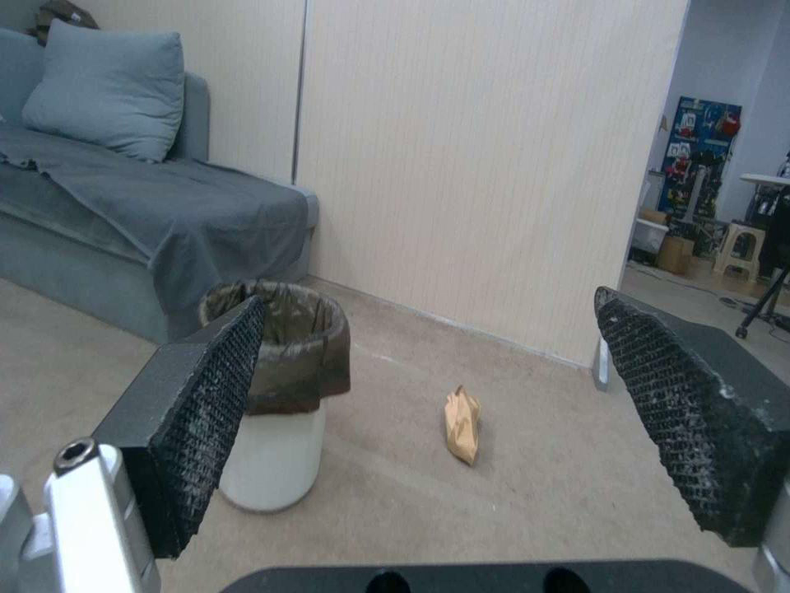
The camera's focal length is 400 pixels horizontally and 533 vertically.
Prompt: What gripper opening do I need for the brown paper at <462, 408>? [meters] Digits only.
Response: 0.072

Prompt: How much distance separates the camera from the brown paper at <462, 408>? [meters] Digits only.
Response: 0.960

